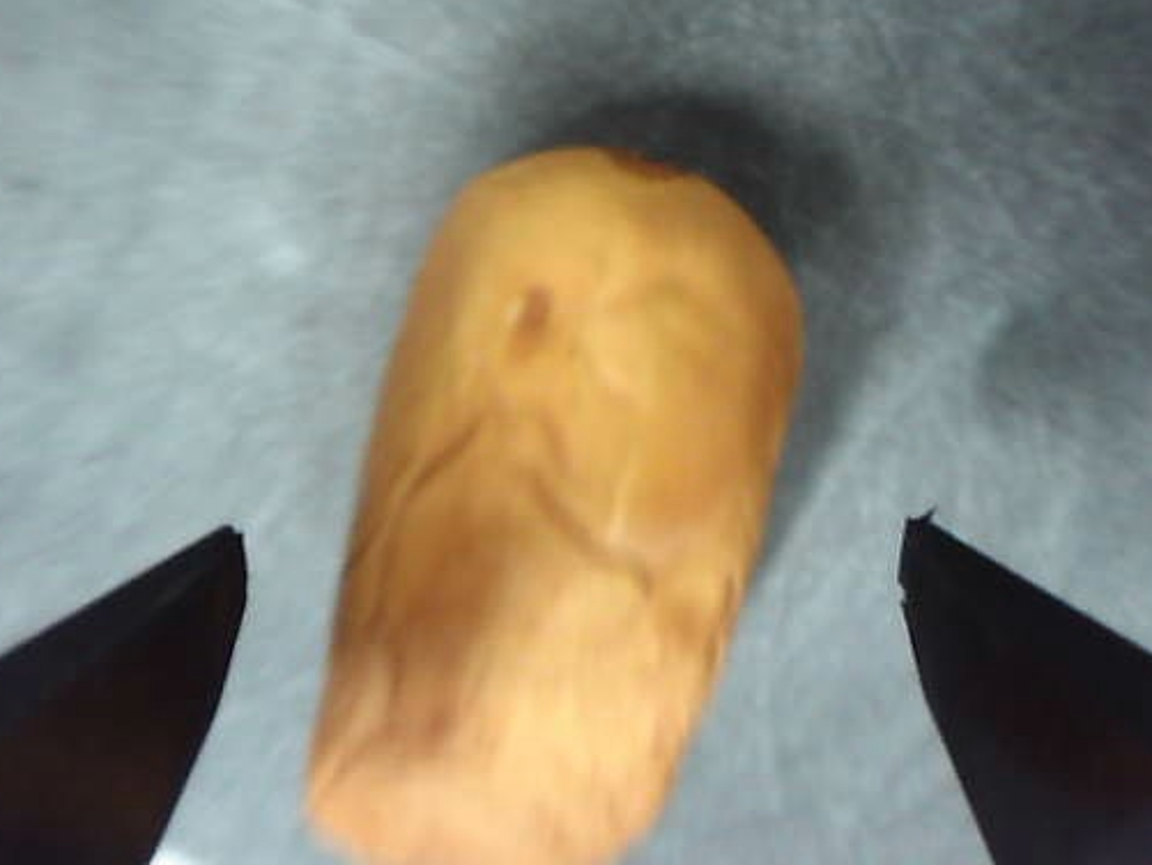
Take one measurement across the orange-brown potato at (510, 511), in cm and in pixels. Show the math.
Physical span ~ 4.6 cm
Edges: (364, 478), (749, 566)
Span in pixels = sqrt((749 - 364)**2 + (566 - 478)**2) = 395 px
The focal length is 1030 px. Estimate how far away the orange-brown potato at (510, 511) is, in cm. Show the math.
Depth = focal length * physical span / span in pixels = 1030 * 4.6 / 395 = 12.0 cm
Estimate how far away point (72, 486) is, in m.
0.170
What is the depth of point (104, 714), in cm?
9.2
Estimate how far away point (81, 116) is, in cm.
15.4
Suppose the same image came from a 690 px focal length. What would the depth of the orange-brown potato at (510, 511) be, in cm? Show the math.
Depth = focal length * physical span / span in pixels = 690 * 4.6 / 395 = 8.0 cm
